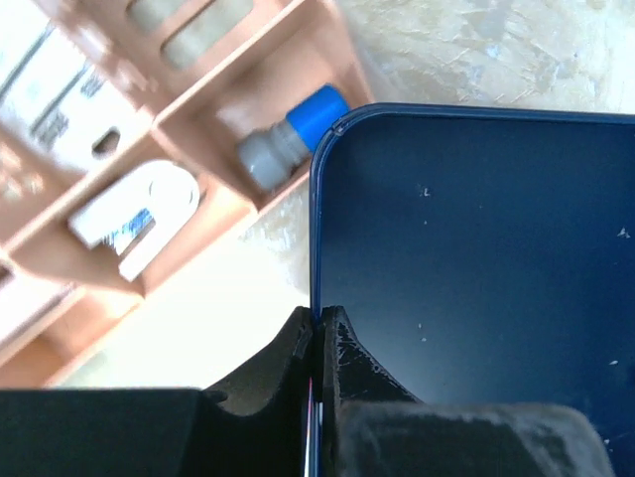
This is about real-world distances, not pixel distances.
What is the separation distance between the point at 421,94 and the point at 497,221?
4.55 inches

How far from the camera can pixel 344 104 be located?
228mm

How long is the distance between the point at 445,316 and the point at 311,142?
11.5 cm

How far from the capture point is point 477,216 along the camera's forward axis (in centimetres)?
17.5

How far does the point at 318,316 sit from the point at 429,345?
83 mm

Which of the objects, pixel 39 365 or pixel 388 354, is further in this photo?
pixel 39 365

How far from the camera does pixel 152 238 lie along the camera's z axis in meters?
0.21

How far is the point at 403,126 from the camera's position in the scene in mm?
164

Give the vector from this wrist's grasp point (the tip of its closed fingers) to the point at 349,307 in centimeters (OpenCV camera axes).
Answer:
(1.2, 0.3, 3.6)

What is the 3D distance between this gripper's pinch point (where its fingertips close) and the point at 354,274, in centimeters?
3.7

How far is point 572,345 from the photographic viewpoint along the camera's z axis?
7.54 inches

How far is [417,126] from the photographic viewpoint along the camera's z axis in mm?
164

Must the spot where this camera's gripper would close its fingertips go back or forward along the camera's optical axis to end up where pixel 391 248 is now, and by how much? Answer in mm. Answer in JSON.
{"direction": "forward", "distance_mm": 30}

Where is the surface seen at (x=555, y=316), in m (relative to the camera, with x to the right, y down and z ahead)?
(0.110, 0.036, 0.188)

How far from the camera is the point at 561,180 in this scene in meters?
0.17

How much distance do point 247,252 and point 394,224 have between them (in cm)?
12.8

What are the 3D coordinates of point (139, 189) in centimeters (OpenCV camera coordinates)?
(-8.4, -2.3, 20.7)

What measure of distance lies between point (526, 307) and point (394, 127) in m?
0.10

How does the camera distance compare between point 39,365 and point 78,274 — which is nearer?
point 78,274

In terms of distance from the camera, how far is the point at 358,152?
0.544ft

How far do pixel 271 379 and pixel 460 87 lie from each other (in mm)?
235

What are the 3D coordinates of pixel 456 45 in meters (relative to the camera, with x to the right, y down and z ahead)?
(0.084, -0.116, 0.252)

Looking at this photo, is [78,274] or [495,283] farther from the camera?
[78,274]

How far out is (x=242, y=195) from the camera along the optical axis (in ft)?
0.72

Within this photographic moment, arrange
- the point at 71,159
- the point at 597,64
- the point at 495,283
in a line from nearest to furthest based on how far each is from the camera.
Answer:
1. the point at 495,283
2. the point at 71,159
3. the point at 597,64

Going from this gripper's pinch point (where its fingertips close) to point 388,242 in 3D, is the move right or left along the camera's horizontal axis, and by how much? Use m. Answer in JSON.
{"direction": "right", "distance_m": 0.027}

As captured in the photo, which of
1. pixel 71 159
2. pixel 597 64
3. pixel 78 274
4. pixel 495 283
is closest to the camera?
pixel 495 283
